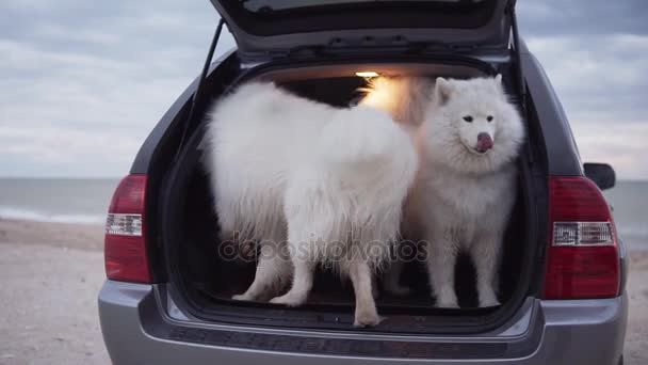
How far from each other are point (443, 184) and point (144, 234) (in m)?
1.24

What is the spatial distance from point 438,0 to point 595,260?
1.36 meters

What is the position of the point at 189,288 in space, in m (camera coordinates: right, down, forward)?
(-0.51, 0.40, 2.09)

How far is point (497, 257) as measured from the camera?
256 centimetres

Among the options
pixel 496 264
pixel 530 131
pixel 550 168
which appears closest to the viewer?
pixel 550 168

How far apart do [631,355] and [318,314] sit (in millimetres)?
2814

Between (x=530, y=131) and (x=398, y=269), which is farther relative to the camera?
(x=398, y=269)

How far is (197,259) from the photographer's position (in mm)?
2447

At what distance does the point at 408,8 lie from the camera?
8.50ft

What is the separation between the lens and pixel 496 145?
229 centimetres

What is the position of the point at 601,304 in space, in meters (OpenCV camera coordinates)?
(0.86, 0.38, 1.71)

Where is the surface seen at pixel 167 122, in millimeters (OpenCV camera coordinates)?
(-618, -238, 2199)

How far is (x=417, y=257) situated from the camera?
2.83 metres

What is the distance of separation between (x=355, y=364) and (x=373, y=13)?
5.52 ft

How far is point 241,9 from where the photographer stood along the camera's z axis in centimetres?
276

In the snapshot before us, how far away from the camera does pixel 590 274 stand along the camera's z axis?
174 cm

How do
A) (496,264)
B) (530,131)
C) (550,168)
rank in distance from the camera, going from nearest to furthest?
(550,168) < (530,131) < (496,264)

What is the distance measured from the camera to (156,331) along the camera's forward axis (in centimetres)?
191

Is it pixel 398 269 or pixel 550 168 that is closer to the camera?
pixel 550 168

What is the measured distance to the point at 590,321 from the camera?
5.45ft

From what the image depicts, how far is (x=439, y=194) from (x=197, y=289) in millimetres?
1087

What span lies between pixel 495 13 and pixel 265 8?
3.61 ft
